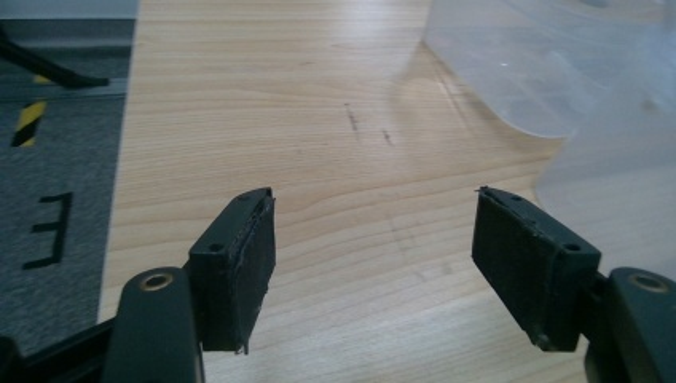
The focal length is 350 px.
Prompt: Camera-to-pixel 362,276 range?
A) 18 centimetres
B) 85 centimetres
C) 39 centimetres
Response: A)

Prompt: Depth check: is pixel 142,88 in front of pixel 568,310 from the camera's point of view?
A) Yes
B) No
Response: B)

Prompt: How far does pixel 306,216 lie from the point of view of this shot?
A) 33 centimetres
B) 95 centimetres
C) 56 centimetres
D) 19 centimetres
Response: D)

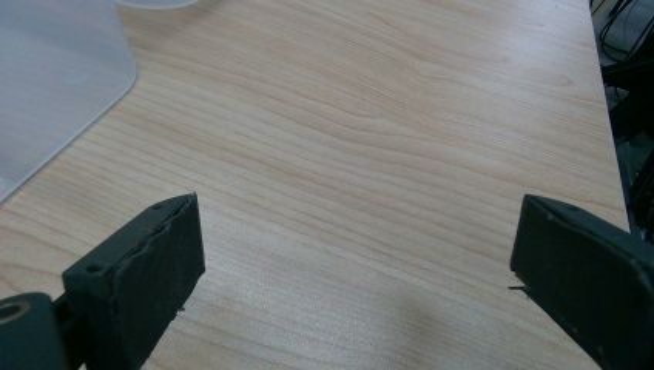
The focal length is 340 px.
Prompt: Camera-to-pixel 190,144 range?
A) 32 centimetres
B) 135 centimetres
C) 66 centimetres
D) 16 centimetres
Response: D)

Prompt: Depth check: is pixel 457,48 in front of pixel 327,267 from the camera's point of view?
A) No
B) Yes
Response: A)

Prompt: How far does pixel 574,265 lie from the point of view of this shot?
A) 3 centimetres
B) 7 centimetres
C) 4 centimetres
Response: B)

